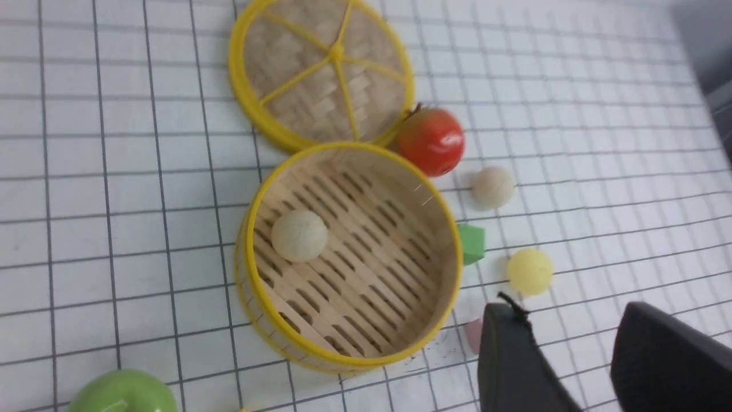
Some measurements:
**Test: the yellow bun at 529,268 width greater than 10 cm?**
no

